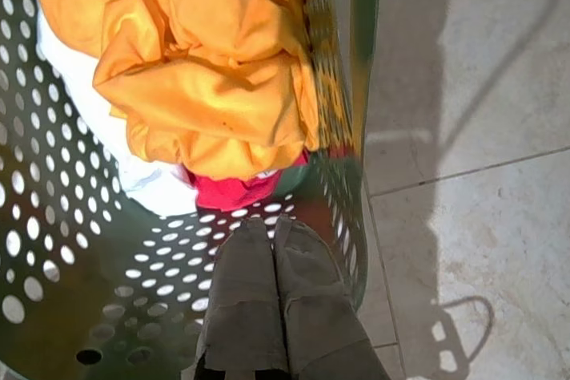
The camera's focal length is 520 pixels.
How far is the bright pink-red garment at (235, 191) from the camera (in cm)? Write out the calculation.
Physical size ≈ 8.6 cm
Edges: (197, 191), (272, 191)
Apparent size = 272 − 197 = 75 px
Distance = focal length × physical size ÷ apparent size = 520 × 8.6 ÷ 75 = 59.6 cm
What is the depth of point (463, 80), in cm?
54.0
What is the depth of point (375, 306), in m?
0.654
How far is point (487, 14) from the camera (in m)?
0.514
